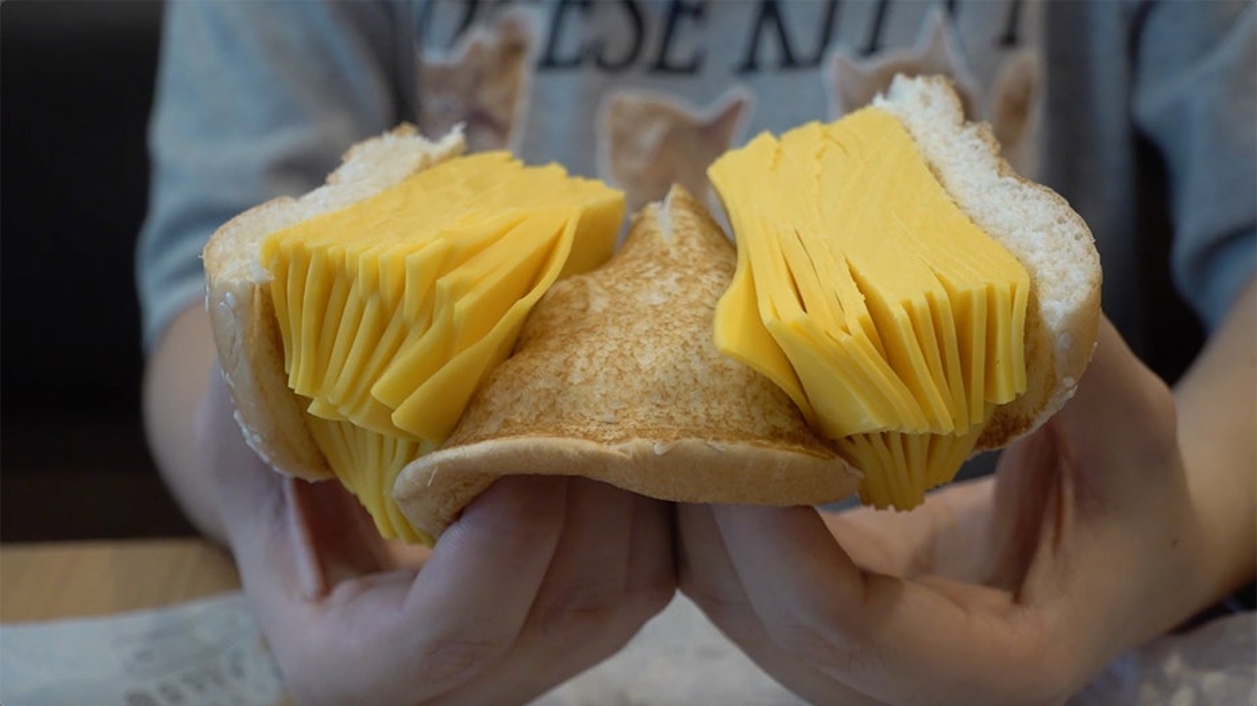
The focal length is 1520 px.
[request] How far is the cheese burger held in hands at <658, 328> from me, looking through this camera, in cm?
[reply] The depth is 31 cm.
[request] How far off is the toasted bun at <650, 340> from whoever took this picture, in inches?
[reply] Roughly 12 in from the viewpoint.
